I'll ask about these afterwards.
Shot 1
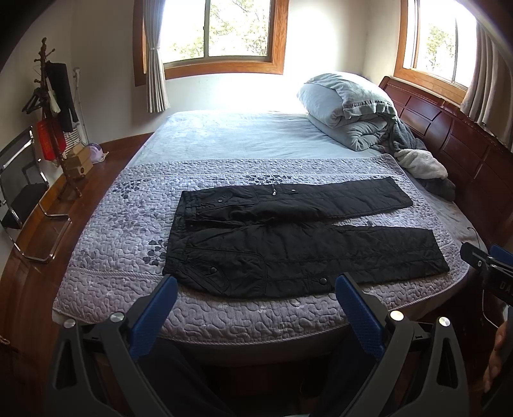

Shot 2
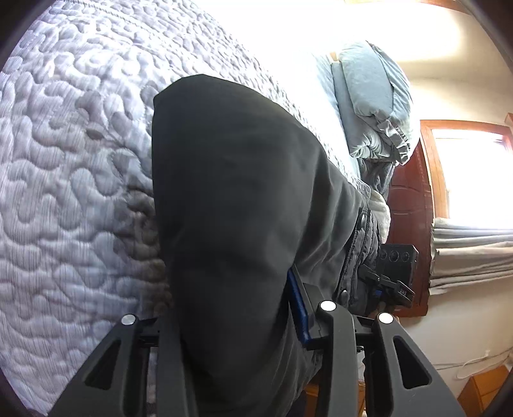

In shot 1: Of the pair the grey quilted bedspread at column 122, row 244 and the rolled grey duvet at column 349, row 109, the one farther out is the rolled grey duvet.
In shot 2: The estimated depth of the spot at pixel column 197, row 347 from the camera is 0.06 m.
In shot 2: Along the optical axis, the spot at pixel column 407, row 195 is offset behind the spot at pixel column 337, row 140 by 0.50 m.
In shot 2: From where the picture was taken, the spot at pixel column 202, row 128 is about 0.08 m away.
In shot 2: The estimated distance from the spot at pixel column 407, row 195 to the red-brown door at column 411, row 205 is 0.08 m.
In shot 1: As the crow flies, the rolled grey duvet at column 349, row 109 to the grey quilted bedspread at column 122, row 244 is 1.27 m.
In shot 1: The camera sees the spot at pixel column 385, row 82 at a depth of 1.28 m.
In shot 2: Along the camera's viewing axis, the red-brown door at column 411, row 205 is 1.16 m out.
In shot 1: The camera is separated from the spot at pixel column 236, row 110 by 1.49 m.
